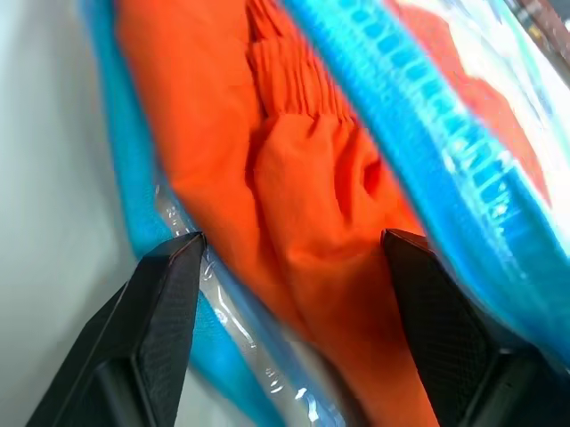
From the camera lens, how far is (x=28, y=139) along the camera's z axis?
9.8cm

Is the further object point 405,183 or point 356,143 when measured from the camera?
point 356,143

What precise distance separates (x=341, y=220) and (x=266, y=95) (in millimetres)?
47

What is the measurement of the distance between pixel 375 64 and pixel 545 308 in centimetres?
5.9

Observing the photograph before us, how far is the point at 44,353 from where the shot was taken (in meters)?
0.080

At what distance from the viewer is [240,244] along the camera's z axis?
3.59 inches

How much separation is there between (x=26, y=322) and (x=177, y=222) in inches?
1.63

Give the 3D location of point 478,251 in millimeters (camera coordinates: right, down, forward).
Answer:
(39, 7, 69)

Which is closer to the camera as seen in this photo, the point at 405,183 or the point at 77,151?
the point at 405,183

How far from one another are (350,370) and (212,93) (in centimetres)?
8.4

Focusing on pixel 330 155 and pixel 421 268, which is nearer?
pixel 421 268

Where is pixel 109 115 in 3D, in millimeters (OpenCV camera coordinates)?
(-47, -27, 95)

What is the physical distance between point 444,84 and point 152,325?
7.9cm

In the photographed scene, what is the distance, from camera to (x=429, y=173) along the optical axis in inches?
2.85

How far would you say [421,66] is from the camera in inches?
3.09

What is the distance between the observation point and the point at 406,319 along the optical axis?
0.085m

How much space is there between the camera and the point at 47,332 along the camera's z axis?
0.082m

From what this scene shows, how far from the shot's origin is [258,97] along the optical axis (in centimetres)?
11.4

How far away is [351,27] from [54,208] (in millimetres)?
89

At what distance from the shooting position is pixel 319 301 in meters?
0.091

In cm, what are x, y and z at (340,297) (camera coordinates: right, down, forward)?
(1.6, 2.2, 9.2)
